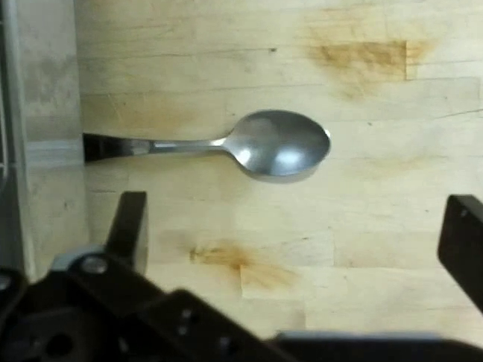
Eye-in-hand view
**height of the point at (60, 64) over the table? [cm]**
7.9 centimetres

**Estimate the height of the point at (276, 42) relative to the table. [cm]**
0.0 centimetres

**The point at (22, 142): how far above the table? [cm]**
12.1 centimetres

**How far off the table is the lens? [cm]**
35.0 centimetres

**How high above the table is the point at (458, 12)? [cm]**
0.0 centimetres

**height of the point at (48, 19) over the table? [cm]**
8.6 centimetres

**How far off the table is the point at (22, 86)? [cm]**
11.9 centimetres

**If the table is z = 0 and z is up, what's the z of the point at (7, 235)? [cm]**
7.4 centimetres

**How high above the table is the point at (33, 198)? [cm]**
11.8 centimetres

